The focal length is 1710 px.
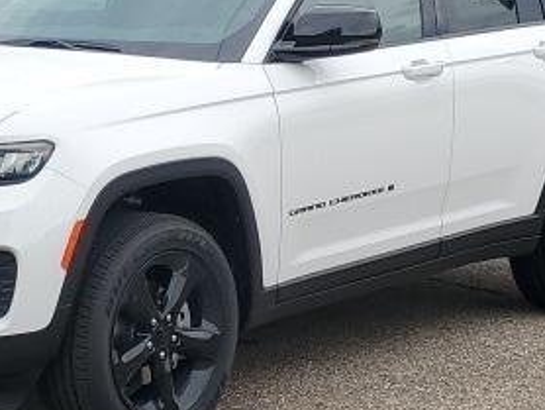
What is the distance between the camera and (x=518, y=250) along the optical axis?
7.06 meters

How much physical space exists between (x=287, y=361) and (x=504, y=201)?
1106 millimetres

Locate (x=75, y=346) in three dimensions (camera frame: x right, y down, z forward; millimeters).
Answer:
(-583, 417, 5061)

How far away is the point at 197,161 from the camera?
5384 mm

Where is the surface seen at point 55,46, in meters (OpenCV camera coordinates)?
(-0.76, -0.56, 5.98)

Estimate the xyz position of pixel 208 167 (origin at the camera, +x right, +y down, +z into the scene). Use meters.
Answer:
(-0.20, -0.12, 5.42)

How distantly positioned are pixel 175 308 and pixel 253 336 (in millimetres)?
1708

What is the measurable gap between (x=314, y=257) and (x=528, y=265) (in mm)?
1646

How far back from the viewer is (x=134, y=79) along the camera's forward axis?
5.41 m

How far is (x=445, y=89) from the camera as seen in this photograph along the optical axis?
21.2 feet

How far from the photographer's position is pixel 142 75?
547 centimetres

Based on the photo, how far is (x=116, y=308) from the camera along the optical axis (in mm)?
5118

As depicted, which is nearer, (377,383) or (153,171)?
(153,171)

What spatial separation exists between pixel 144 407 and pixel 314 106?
1219 mm

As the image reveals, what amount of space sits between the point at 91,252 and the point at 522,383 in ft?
6.43

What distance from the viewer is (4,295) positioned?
4.87 m

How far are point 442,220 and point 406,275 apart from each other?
27 cm

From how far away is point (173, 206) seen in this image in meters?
5.61

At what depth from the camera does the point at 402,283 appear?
21.3 feet
